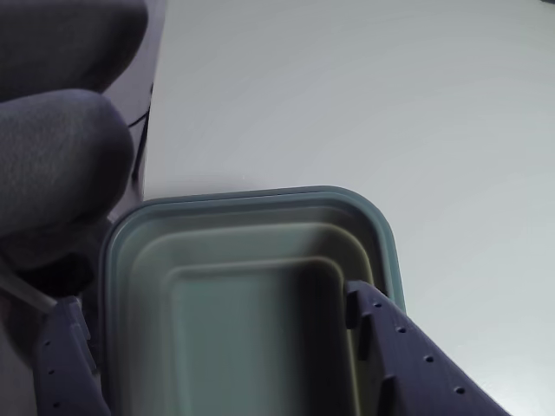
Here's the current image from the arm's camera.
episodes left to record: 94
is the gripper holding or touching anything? its fingers are on either side of an open container and look to be at its edges, but i can't tell if it's gripped firmly.
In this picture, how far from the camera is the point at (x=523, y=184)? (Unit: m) 0.296
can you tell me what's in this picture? an empty greenish-grey container with rounded corners sits between the dark gripper fingers at the edge of a white surface, with grey cushion-like shapes off to the left.
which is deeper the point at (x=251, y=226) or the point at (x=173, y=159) point at (x=173, y=159)
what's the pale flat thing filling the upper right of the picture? a white surface, looks like a tabletop
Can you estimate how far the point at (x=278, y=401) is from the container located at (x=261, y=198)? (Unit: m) 0.102
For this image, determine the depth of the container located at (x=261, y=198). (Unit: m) 0.203
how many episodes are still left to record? 94 episodes
